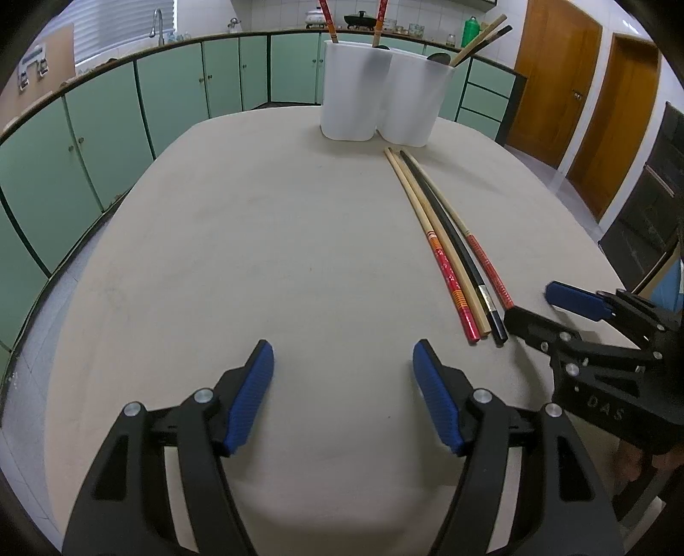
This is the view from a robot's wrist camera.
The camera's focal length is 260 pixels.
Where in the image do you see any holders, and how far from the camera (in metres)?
(385, 103), 0.254 m
